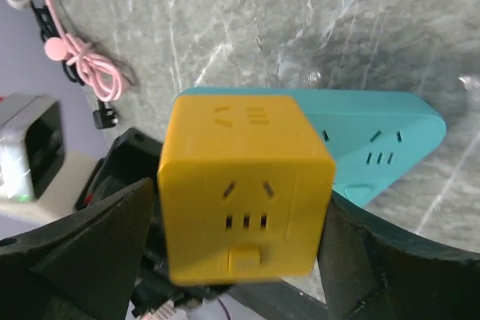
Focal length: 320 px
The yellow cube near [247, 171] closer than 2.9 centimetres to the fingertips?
No
